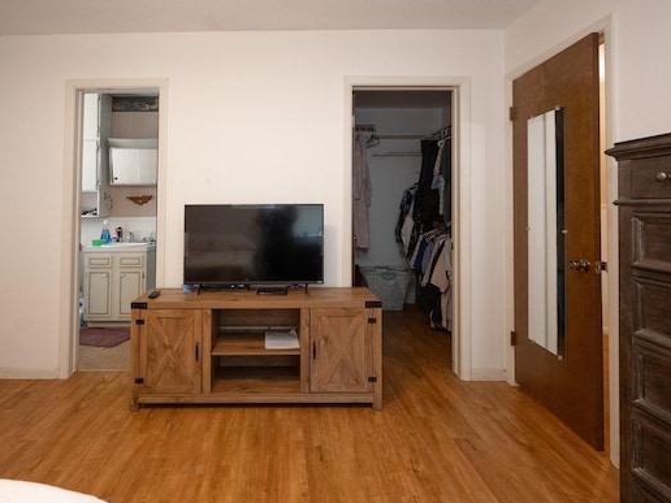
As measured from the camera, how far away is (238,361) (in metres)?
2.86

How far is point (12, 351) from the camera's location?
2879 millimetres

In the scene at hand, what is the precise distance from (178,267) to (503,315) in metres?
2.27

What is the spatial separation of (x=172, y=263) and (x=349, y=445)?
169cm

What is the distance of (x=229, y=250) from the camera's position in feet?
8.65

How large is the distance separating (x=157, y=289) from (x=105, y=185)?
2.60 meters

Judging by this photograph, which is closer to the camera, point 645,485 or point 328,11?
point 645,485

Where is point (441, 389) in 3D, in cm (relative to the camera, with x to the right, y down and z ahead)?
(70, 91, 273)

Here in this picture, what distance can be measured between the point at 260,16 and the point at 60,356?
8.80 feet

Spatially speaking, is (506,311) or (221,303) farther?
(506,311)

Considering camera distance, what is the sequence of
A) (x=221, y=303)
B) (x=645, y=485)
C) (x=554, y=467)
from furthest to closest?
1. (x=221, y=303)
2. (x=554, y=467)
3. (x=645, y=485)

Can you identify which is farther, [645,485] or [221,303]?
[221,303]

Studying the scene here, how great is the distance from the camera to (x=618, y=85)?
75.1 inches

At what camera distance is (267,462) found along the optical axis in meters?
1.85

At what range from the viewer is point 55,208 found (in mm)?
2893

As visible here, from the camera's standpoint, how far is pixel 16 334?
9.45ft

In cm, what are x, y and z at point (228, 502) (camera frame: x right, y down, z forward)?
(-41, 96, 157)

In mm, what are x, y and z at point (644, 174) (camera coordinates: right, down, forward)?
(823, -204, 1128)

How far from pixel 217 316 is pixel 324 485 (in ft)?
4.28

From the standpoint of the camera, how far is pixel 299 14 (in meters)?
2.68

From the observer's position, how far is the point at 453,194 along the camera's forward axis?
2999 mm

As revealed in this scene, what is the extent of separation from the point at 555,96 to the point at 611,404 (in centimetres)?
161

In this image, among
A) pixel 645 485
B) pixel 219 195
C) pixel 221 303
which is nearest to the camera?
pixel 645 485
